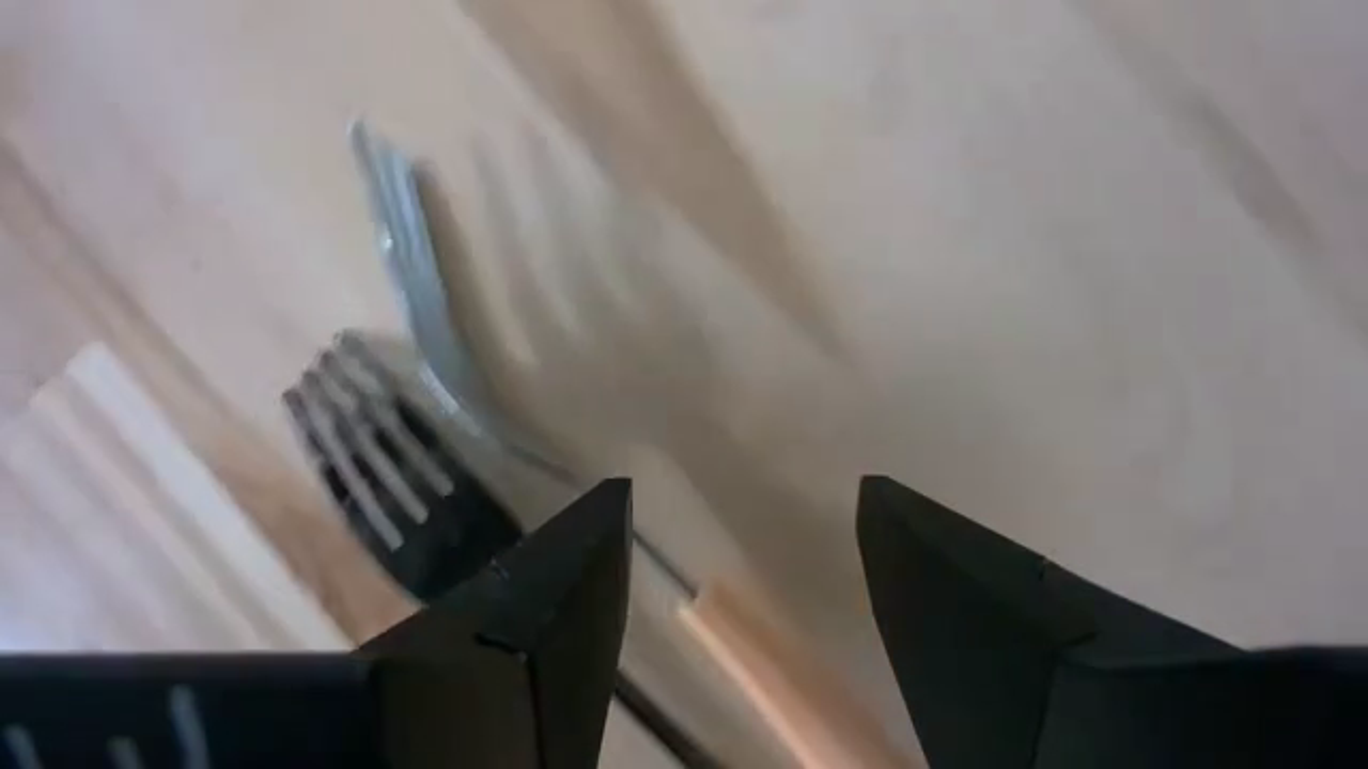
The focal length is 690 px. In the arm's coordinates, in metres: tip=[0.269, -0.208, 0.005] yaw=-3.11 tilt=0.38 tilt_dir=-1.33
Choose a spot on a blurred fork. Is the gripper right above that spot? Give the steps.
Blurred fork: pixel (396, 481)
Where the gripper would land: (751, 494)
Offset right in the picture ≈ -0.066 m
Offset up in the picture ≈ 0.002 m
Picture right, in the arm's axes = (cos(yaw), sin(yaw)) = (cos(-3.11), sin(-3.11)) = (-1.000, -0.032)
Picture up, in the arm's axes = (-sin(yaw), cos(yaw)) = (0.032, -1.000)
Move = offset right × picture right + offset up × picture up = -0.066 × (-1.000, -0.032) + 0.002 × (0.032, -1.000) = (0.066, 0.000) m
Goal = tip + move = (0.269, -0.208) + (0.066, 0.000) = (0.335, -0.208) m
Length of the move = √(0.066² + 0.000²) = 0.066 m
Lined up (within 0.02 m)? 0.066 ≥ 0.02, so no
